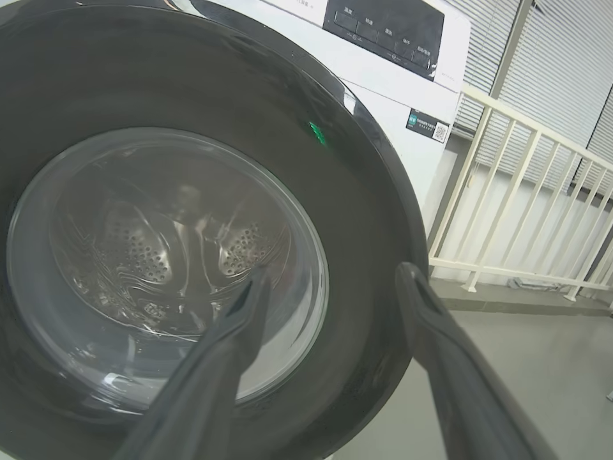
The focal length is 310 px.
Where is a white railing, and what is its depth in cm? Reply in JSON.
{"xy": [550, 256], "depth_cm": 223.2}
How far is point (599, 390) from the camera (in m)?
1.377
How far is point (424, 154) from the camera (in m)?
0.427
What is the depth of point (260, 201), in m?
0.368
